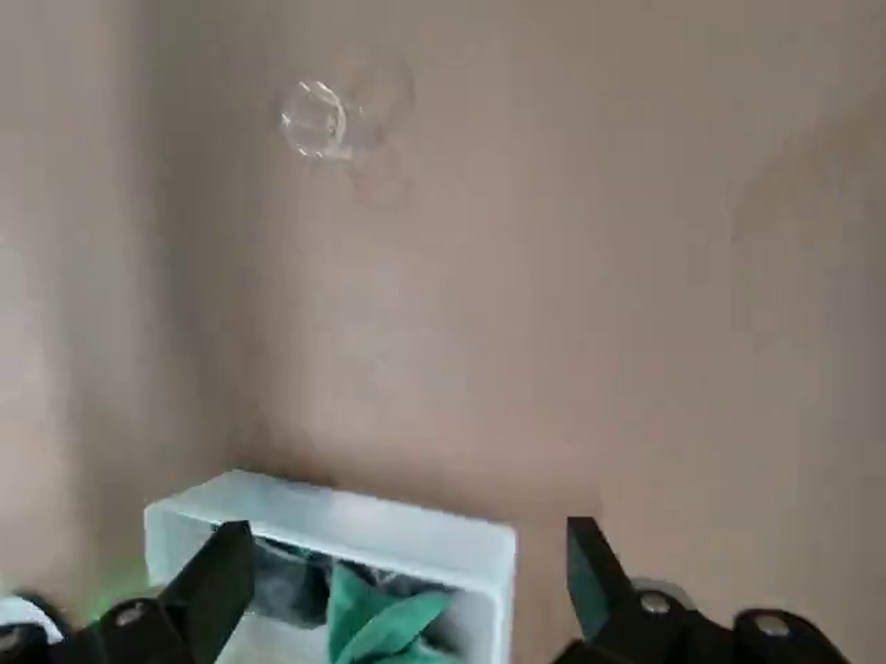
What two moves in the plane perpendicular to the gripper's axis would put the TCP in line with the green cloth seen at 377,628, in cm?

5.1 centimetres to the left, 23.3 centimetres down

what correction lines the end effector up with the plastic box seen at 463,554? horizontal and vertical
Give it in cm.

2.2 centimetres to the right, 15.0 centimetres down

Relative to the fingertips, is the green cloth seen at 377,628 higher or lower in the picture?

lower

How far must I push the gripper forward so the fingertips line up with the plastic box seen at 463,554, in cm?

25.2 centimetres

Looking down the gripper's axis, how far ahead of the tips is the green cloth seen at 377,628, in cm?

27.7 centimetres

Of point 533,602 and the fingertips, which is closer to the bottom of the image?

point 533,602

